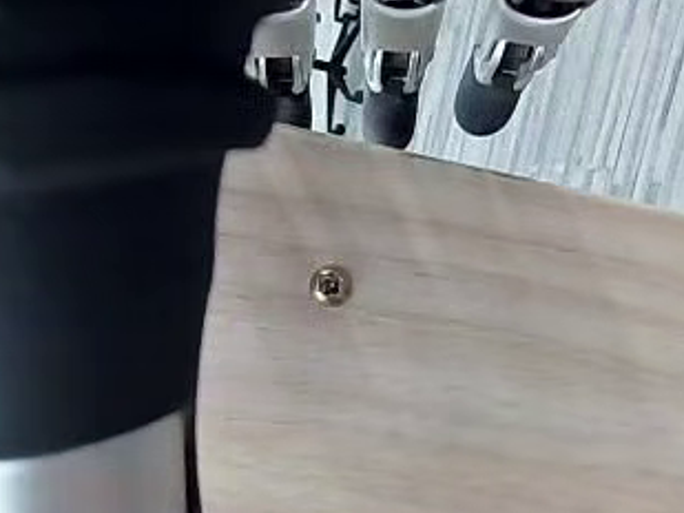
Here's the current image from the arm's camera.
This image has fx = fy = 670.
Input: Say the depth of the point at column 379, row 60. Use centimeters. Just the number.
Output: 16.4
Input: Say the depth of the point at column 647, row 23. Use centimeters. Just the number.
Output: 117.7
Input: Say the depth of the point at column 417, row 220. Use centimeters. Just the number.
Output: 15.6
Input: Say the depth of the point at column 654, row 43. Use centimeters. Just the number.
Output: 115.5
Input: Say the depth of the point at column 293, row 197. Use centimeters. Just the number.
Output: 15.1
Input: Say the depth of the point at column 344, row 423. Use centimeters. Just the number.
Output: 15.6
